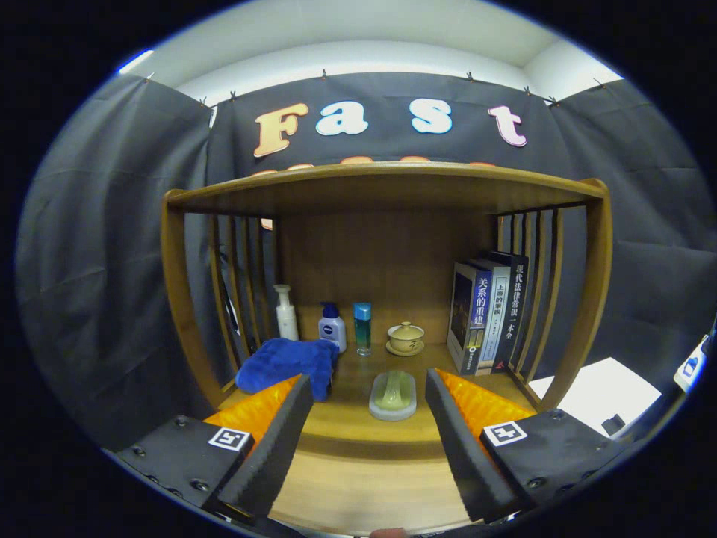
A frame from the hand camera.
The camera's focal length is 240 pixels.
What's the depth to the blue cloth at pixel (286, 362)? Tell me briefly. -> Maybe 41.8 cm.
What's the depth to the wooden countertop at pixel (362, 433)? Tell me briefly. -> Maybe 28.5 cm.
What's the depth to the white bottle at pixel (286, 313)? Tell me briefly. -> Maybe 55.3 cm.
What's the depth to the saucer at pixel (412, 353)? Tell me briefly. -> Maybe 52.7 cm.
